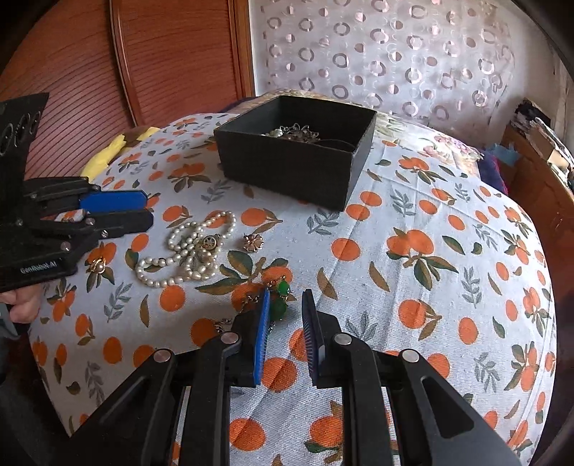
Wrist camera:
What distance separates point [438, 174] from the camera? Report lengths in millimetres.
222 mm
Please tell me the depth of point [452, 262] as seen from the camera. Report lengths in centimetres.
14.4 cm
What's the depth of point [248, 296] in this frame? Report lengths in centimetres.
13.8 cm
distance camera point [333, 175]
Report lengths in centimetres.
15.6 cm
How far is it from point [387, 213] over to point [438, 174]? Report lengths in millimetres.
127 mm
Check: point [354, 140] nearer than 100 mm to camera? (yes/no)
no
